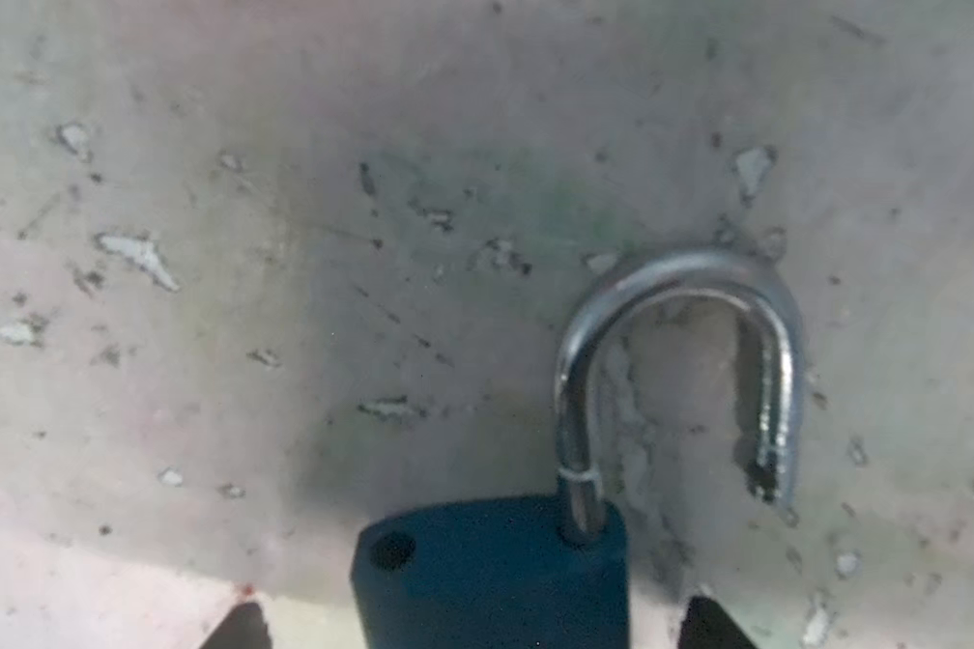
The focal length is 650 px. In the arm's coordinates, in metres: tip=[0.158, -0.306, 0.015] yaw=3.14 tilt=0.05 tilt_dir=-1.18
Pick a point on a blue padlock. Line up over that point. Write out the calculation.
Blue padlock: pixel (489, 589)
Going straight down, the gripper lands at: (462, 632)
Error right in the image ≈ 0.004 m
Error up in the image ≈ 0.014 m
Image right, in the arm's axes = (cos(yaw), sin(yaw)) = (cos(3.14), sin(3.14)) = (-1.000, 0.002)
Image up, in the arm's axes = (-sin(yaw), cos(yaw)) = (-0.002, -1.000)
Move = error right × image right + error up × image up = 0.004 × (-1.000, 0.002) + 0.014 × (-0.002, -1.000) = (-0.004, -0.014) m
New position = tip + move = (0.158, -0.306) + (-0.004, -0.014) = (0.154, -0.320) m
Distance to move = √((-0.004)² + (-0.014)²) = 0.015 m
Lined up to begin with (within 0.02 m)? 0.015 < 0.02, so yes
